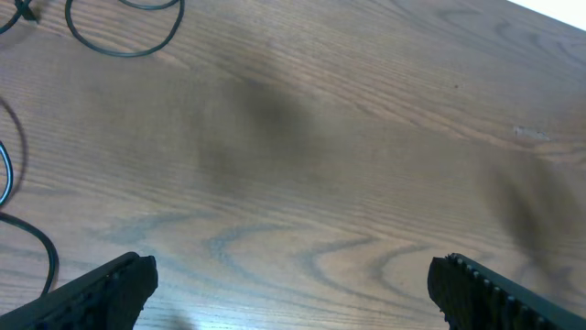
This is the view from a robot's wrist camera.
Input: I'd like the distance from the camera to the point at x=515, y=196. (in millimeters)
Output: roughly 484 mm
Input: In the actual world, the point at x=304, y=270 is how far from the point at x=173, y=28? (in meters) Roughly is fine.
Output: roughly 0.36 m
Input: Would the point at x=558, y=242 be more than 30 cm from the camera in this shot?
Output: yep
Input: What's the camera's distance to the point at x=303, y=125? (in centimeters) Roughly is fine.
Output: roughly 41 cm
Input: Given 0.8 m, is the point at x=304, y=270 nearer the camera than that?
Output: yep
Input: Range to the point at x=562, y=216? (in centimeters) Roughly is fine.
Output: roughly 50 cm
